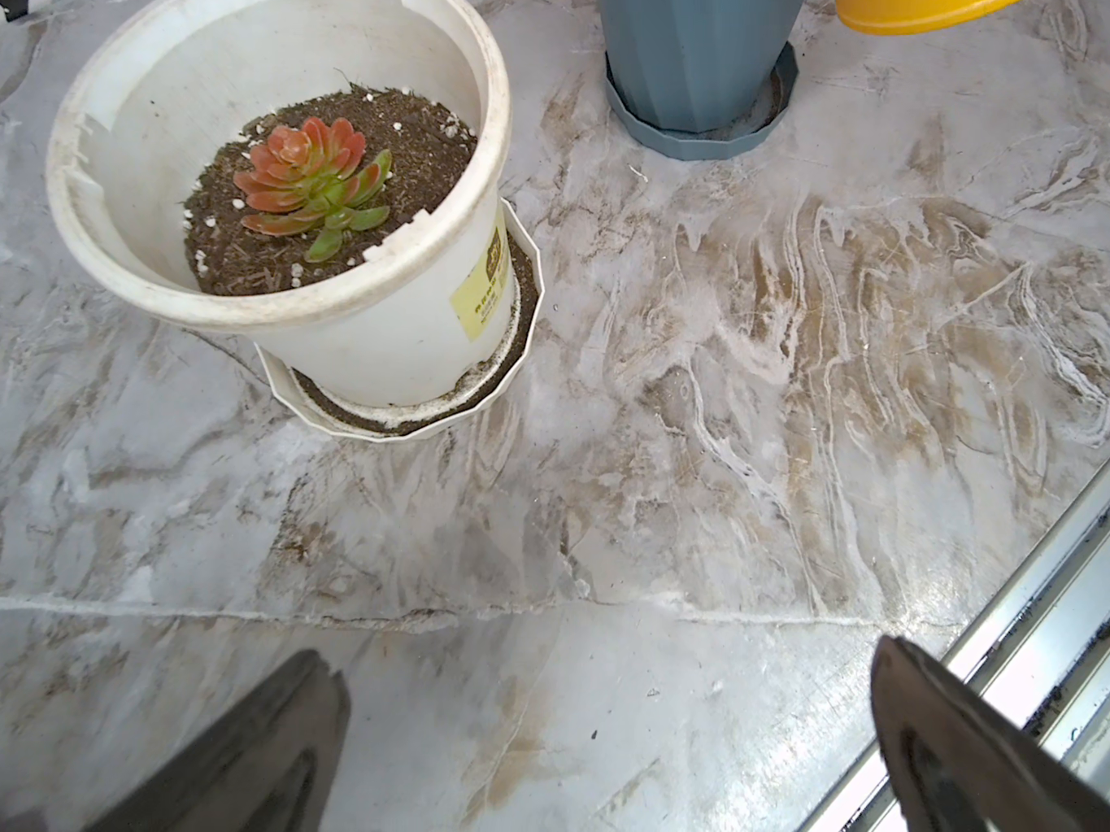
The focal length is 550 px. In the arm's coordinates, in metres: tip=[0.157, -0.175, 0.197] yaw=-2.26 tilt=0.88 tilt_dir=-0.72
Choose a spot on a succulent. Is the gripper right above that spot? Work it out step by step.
Succulent: pixel (304, 186)
Where the gripper would land: (592, 639)
Gap right in the picture ≈ -0.123 m
Gap up in the picture ≈ 0.164 m
Picture right, in the arm's axes = (cos(yaw), sin(yaw)) = (cos(-2.26), sin(-2.26)) = (-0.636, -0.772)
Picture up, in the arm's axes = (-sin(yaw), cos(yaw)) = (0.772, -0.636)
Move = gap right × picture right + gap up × picture up = -0.123 × (-0.636, -0.772) + 0.164 × (0.772, -0.636) = (0.205, -0.009) m
Goal = tip + move = (0.157, -0.175) + (0.205, -0.009) = (0.362, -0.184) m
Length of the move = √(0.205² + (-0.009)²) = 0.205 m
Lined up (within 0.02 m)? 0.205 ≥ 0.02, so no
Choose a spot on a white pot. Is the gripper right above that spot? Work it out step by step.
White pot: pixel (255, 41)
Where the gripper would land: (592, 639)
Gap right in the picture ≈ -0.153 m
Gap up in the picture ≈ 0.229 m
Picture right, in the arm's axes = (cos(yaw), sin(yaw)) = (cos(-2.26), sin(-2.26)) = (-0.636, -0.772)
Picture up, in the arm's axes = (-sin(yaw), cos(yaw)) = (0.772, -0.636)
Move = gap right × picture right + gap up × picture up = -0.153 × (-0.636, -0.772) + 0.229 × (0.772, -0.636) = (0.274, -0.028) m
Goal = tip + move = (0.157, -0.175) + (0.274, -0.028) = (0.431, -0.203) m
Length of the move = √(0.274² + (-0.028)²) = 0.275 m
Lined up (within 0.02 m)? 0.275 ≥ 0.02, so no
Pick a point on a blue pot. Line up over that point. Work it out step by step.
Blue pot: pixel (694, 13)
Where the gripper would land: (592, 639)
Gap right in the picture ≈ 0.049 m
Gap up in the picture ≈ 0.275 m
Picture right, in the arm's axes = (cos(yaw), sin(yaw)) = (cos(-2.26), sin(-2.26)) = (-0.636, -0.772)
Picture up, in the arm's axes = (-sin(yaw), cos(yaw)) = (0.772, -0.636)
Move = gap right × picture right + gap up × picture up = 0.049 × (-0.636, -0.772) + 0.275 × (0.772, -0.636) = (0.181, -0.213) m
Goal = tip + move = (0.157, -0.175) + (0.181, -0.213) = (0.338, -0.388) m
Length of the move = √(0.181² + (-0.213)²) = 0.280 m
Lined up to begin with (within 0.02 m)? 0.280 ≥ 0.02, so no
